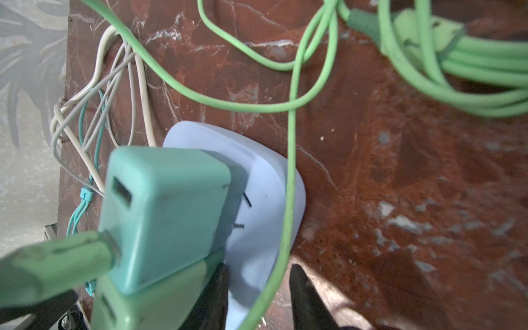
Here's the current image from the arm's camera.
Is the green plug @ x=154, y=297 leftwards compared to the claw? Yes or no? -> yes
